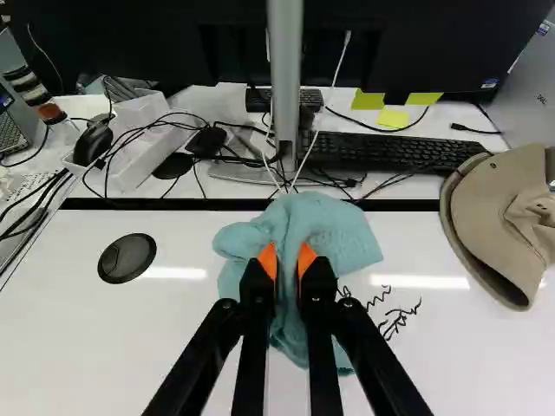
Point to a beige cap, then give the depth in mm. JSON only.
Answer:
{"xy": [504, 226], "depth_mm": 346}

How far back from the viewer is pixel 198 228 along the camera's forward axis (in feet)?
1.23

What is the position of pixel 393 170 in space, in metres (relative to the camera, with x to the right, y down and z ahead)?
(0.224, -0.096, 0.427)

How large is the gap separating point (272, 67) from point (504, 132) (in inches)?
24.67

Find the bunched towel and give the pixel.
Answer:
[326, 228]

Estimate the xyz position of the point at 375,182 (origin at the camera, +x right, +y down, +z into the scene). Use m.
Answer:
(0.187, -0.071, 0.430)

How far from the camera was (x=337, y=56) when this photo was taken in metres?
0.34

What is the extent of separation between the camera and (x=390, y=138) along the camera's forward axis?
0.48 m

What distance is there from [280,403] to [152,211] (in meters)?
0.37

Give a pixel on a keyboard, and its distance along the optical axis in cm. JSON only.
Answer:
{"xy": [391, 150], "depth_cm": 44.3}

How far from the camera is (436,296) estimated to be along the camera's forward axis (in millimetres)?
303

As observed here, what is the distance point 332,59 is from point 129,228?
0.46 metres

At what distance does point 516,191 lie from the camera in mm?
380

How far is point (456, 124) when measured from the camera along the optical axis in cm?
53.8

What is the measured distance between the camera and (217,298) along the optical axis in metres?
0.30

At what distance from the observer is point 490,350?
0.26 meters

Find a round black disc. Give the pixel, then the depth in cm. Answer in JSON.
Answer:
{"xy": [128, 257], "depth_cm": 33.7}

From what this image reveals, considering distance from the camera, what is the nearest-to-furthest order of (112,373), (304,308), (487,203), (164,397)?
1. (164,397)
2. (304,308)
3. (112,373)
4. (487,203)

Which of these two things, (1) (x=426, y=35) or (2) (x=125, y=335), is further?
(1) (x=426, y=35)

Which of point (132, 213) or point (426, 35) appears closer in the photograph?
point (426, 35)

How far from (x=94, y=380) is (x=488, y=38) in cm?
74.2
